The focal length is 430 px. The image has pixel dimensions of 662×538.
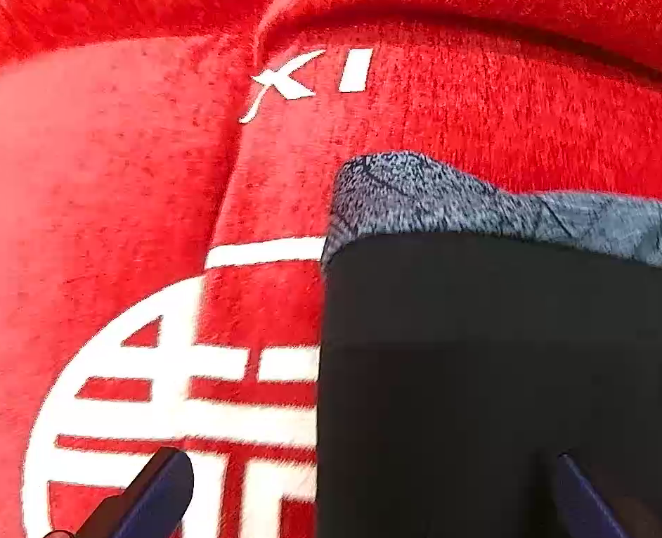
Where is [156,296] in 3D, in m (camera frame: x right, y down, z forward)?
(-0.088, 0.012, 0.207)

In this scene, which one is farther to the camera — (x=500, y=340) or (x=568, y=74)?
(x=568, y=74)

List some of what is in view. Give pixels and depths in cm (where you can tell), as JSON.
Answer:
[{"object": "red sofa cover", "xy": [121, 197], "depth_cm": 22.5}, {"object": "grey patterned waistband", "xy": [542, 211], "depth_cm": 12.8}, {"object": "folded black pants", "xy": [563, 444]}]

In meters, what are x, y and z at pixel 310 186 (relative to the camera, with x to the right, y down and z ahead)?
(-0.011, -0.045, 0.235)

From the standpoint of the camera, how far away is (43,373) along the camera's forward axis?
0.18m

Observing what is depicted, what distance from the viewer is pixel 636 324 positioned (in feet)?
0.41

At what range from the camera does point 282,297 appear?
0.681ft

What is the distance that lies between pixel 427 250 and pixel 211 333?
118 mm

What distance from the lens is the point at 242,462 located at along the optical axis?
0.577ft

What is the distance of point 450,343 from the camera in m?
0.12

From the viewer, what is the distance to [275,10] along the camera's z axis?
10.62 inches

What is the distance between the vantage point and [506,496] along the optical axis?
10.3 cm

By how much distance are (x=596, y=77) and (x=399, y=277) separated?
0.29 m

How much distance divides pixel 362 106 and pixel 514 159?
98 millimetres

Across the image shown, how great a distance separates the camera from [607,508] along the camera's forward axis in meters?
0.07

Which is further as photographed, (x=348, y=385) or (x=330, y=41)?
(x=330, y=41)

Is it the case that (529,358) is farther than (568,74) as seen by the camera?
No

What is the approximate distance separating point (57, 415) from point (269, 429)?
10.8 cm
